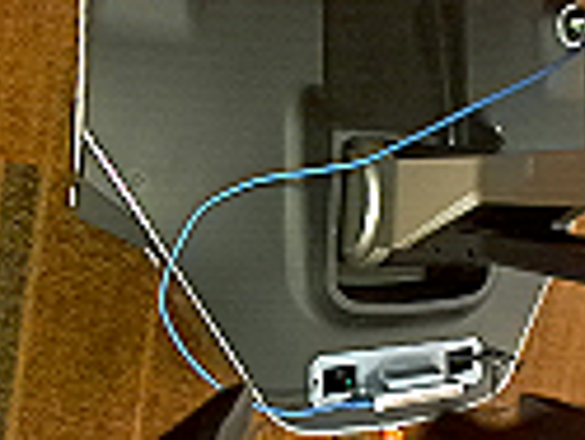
What's the distance to the spot at pixel (119,63) from the camera position? No need to be exact. Reply in plain English.

Somewhere near 382 millimetres.

Is it the case that the spot at pixel (7,255) is closer to the camera than the spot at pixel (189,236)? Yes or no?

no

hey which is further back, the spot at pixel (423,231) or the spot at pixel (119,208)
Reply in plain English.

I think the spot at pixel (119,208).

